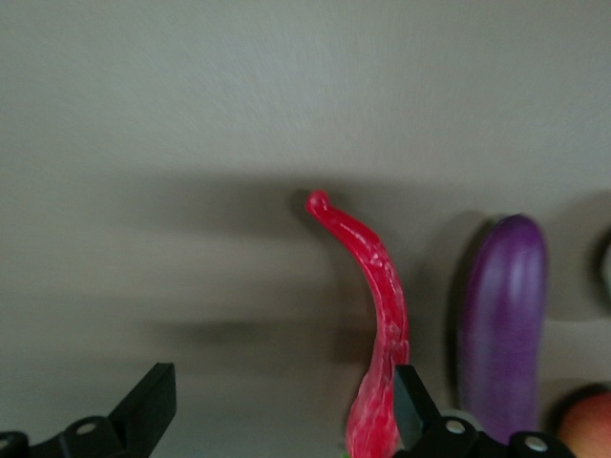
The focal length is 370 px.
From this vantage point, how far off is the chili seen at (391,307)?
About 18.7 centimeters.
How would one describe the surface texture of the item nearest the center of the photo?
Glossy and wrinkled
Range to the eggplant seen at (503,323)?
That's 18.1 centimeters.
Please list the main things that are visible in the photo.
Red chili pepper, eggplant, reddish-orange round item, black gripper fingers
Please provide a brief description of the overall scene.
A red chili pepper and a purple eggplant lie on a plain, pale surface, with a reddish-orange round item partly visible in the lower right corner. Two black gripper fingers extend into view from the bottom edge. The lighting is dim, and soft shadows fall across the surface.
